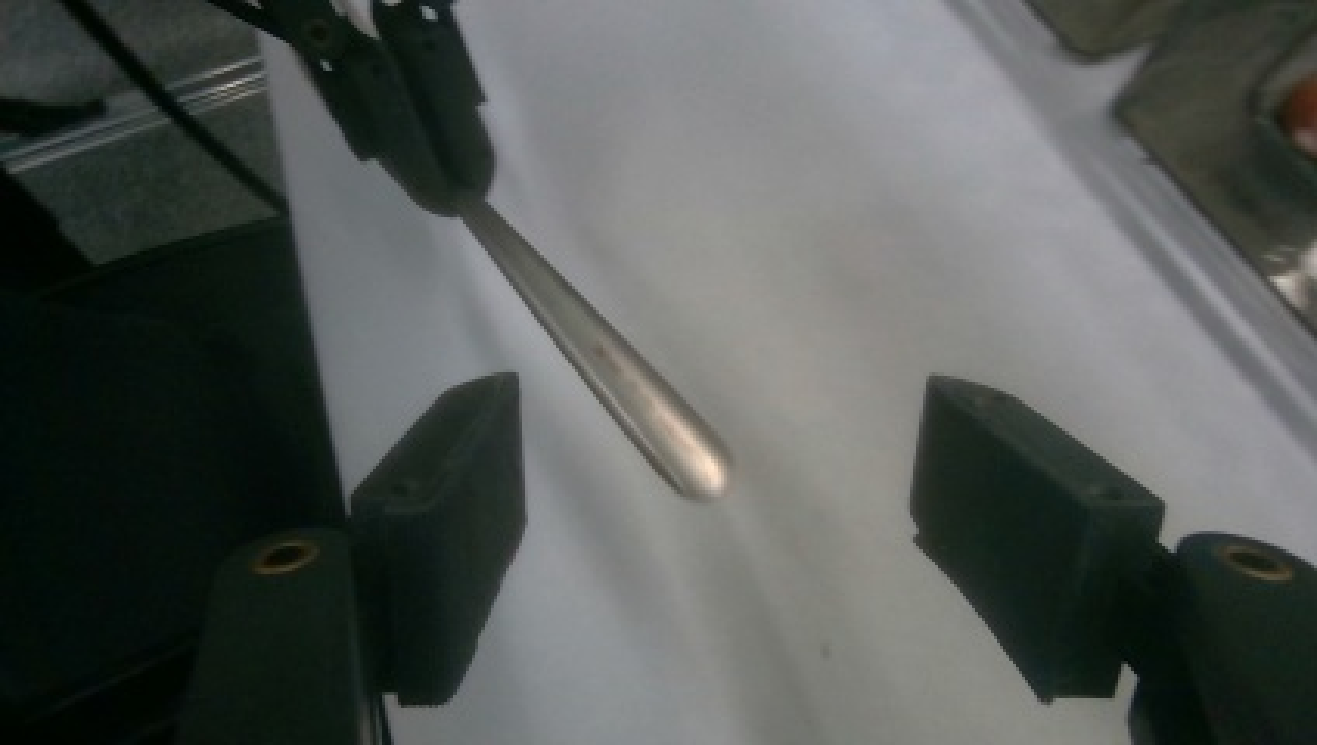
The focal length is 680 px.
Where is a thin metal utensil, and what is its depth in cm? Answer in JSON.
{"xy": [684, 448], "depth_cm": 12.8}
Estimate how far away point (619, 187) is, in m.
0.219
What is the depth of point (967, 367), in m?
0.189
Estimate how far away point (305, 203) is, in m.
0.223
